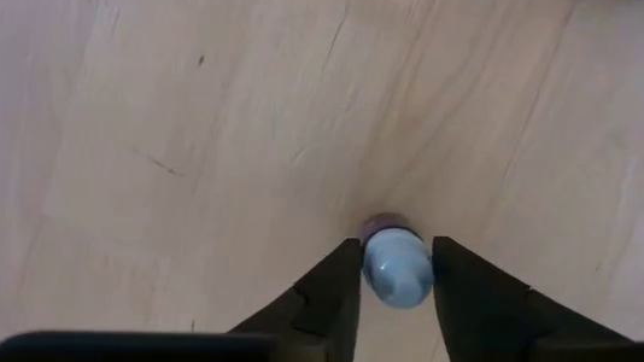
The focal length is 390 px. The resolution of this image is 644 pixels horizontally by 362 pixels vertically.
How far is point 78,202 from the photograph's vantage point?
13.1 centimetres

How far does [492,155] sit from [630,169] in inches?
1.90

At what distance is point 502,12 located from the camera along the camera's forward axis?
121 mm

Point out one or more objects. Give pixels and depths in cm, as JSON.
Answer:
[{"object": "small whitish-capped bottle", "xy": [396, 272], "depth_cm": 8.8}]

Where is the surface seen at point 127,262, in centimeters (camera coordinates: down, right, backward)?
(2.7, -6.4, -13.2)

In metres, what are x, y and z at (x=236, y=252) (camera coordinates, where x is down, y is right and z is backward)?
(0.024, -0.028, -0.131)

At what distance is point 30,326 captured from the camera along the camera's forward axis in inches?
5.31

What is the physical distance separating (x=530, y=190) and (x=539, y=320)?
7.7cm

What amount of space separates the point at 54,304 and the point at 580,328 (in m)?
0.151

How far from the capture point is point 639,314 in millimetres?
129

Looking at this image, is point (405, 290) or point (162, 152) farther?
point (162, 152)

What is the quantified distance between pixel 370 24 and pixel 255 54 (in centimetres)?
3.8

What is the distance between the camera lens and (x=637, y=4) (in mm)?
120

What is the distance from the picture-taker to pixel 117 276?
0.435 ft

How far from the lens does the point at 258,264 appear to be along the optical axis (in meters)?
0.131

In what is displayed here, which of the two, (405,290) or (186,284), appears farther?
(186,284)

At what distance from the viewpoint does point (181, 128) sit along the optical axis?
12.8 centimetres
